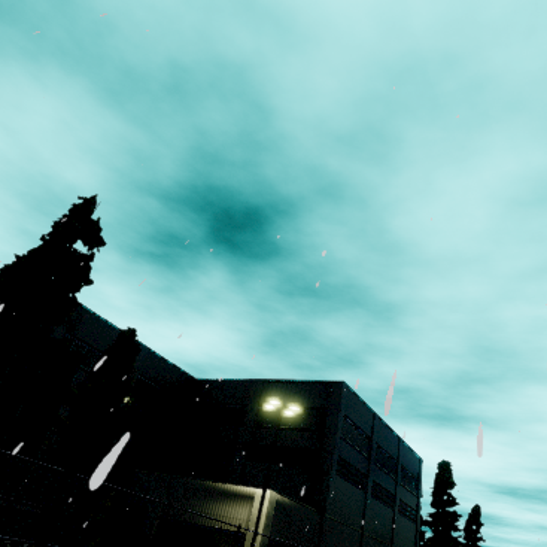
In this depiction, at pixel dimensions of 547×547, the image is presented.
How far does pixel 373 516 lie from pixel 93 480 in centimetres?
4845

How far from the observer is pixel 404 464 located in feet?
172

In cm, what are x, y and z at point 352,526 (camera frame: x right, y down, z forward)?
(656, 2055, 3904)

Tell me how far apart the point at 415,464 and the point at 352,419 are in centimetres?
1934

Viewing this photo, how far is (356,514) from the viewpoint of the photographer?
40582 millimetres

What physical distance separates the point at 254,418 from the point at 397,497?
18277mm

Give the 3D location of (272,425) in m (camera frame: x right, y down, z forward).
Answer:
(0.12, 13.33, 41.86)

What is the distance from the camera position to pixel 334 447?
124 ft

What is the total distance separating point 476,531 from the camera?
78.7 metres

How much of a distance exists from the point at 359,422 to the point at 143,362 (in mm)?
19905

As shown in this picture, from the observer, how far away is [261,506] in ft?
91.9

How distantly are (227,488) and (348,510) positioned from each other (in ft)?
42.5

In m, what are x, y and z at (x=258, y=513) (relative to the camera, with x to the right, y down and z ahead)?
(-0.66, 13.73, 27.88)

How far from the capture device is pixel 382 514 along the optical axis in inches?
1787

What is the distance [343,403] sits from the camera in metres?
39.9

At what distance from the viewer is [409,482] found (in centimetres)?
5338

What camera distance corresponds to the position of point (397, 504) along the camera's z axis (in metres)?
48.5
